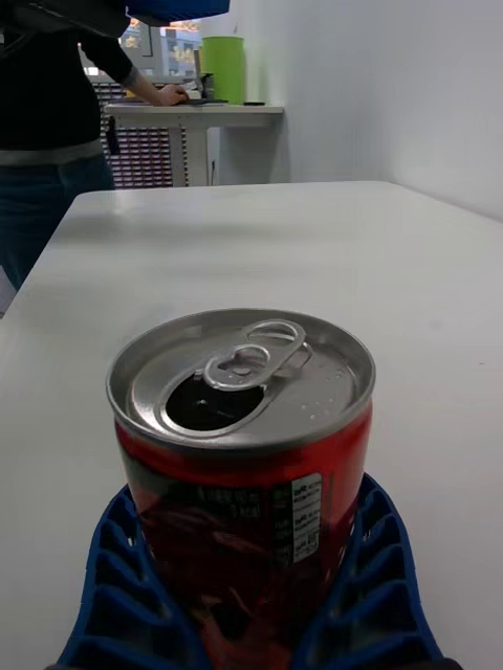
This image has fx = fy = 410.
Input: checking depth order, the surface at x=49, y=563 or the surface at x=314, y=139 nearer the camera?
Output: Between the surface at x=49, y=563 and the surface at x=314, y=139, the one closer to the camera is the surface at x=49, y=563.
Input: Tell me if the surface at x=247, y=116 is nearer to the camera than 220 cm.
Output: yes
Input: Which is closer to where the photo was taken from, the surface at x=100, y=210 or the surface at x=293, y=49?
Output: Of the two, the surface at x=100, y=210 and the surface at x=293, y=49, the one nearest the camera is the surface at x=100, y=210.
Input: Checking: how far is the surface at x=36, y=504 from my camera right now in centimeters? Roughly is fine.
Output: In camera coordinates, the surface at x=36, y=504 has a depth of 17 cm.
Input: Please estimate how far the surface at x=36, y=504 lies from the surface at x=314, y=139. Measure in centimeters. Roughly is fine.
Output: The actual distance between the surface at x=36, y=504 and the surface at x=314, y=139 is close to 124 cm.
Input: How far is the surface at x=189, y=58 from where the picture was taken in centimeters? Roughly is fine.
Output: The surface at x=189, y=58 appears at a camera distance of 303 cm.
